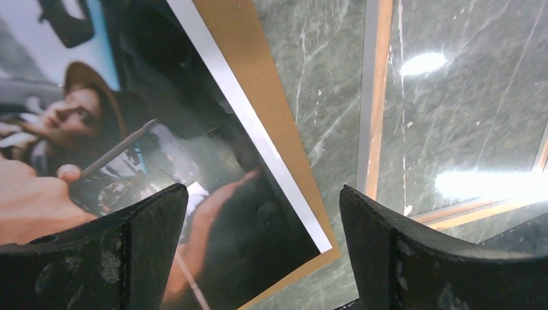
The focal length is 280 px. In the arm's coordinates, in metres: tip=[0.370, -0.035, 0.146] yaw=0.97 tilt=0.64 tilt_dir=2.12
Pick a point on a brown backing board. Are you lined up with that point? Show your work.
Brown backing board: at (231, 16)
Going straight down, the gripper lands at: (228, 134)
Offset right in the image ≈ 0.005 m
Offset up in the image ≈ 0.102 m
Image right, in the arm's axes = (cos(yaw), sin(yaw)) = (cos(0.97), sin(0.97)) = (0.565, 0.825)
Image up, in the arm's axes = (-sin(yaw), cos(yaw)) = (-0.825, 0.565)
Move = offset right × image right + offset up × image up = 0.005 × (0.565, 0.825) + 0.102 × (-0.825, 0.565) = (-0.081, 0.062) m
Goal = tip + move = (0.370, -0.035) + (-0.081, 0.062) = (0.289, 0.027) m
Distance to move = √((-0.081)² + 0.062²) = 0.102 m
Lined up (within 0.02 m)? 0.102 ≥ 0.02, so no
